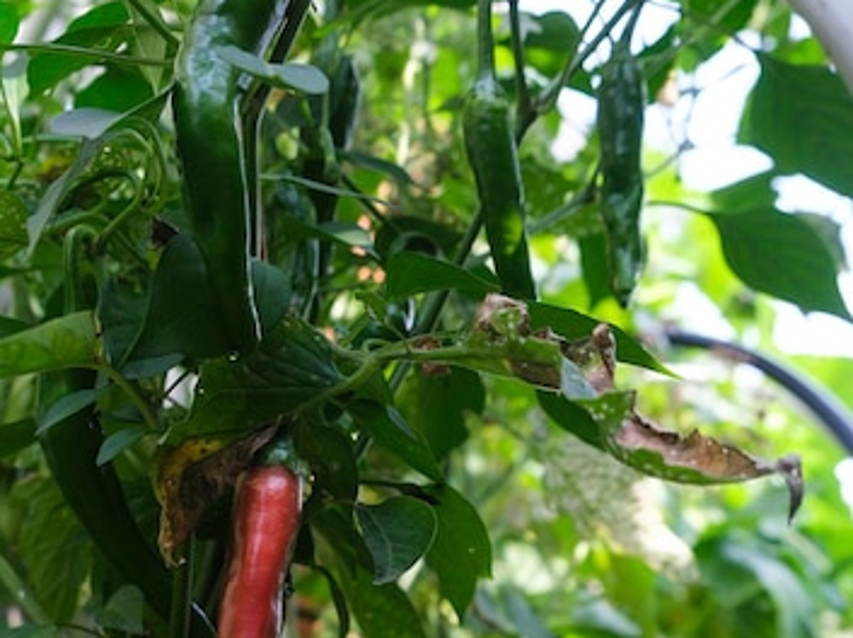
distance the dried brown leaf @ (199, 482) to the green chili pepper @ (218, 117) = 11.9 cm.
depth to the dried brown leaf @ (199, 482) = 69.8 cm.
